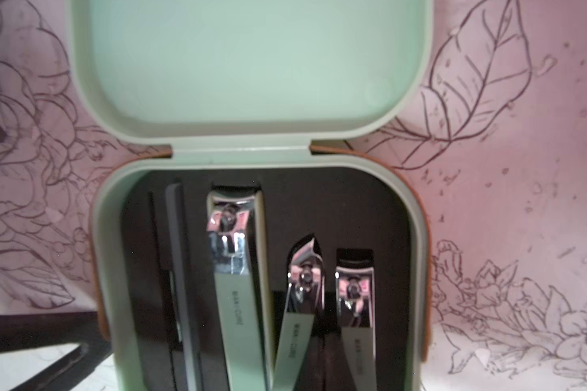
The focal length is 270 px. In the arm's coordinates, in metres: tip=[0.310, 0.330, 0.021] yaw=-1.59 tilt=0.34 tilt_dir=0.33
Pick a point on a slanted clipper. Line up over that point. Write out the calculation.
Slanted clipper: pixel (303, 287)
Where the gripper would land: (329, 329)
Error right in the picture: about -0.007 m
Error up in the picture: about 0.023 m
Picture right, in the arm's axes = (cos(yaw), sin(yaw)) = (cos(-1.59), sin(-1.59)) = (-0.019, -1.000)
Picture up, in the arm's axes = (-sin(yaw), cos(yaw)) = (1.000, -0.019)
Move = error right * picture right + error up * picture up = -0.007 * (-0.019, -1.000) + 0.023 * (1.000, -0.019) = (0.023, 0.007) m
Goal = tip + move = (0.310, 0.330) + (0.023, 0.007) = (0.333, 0.337) m
Length of the move = sqrt(0.023^2 + 0.007^2) = 0.024 m
Lined up before moving (within 0.02 m)? 0.024 >= 0.02, so no
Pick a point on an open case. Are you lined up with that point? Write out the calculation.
Open case: pixel (106, 254)
Where the gripper would land: (329, 329)
Error right in the picture: about -0.075 m
Error up in the picture: about 0.033 m
Picture right, in the arm's axes = (cos(yaw), sin(yaw)) = (cos(-1.59), sin(-1.59)) = (-0.019, -1.000)
Picture up, in the arm's axes = (-sin(yaw), cos(yaw)) = (1.000, -0.019)
Move = error right * picture right + error up * picture up = -0.075 * (-0.019, -1.000) + 0.033 * (1.000, -0.019) = (0.034, 0.074) m
Goal = tip + move = (0.310, 0.330) + (0.034, 0.074) = (0.344, 0.404) m
Length of the move = sqrt(0.034^2 + 0.074^2) = 0.081 m
Lined up (within 0.02 m)? 0.081 >= 0.02, so no
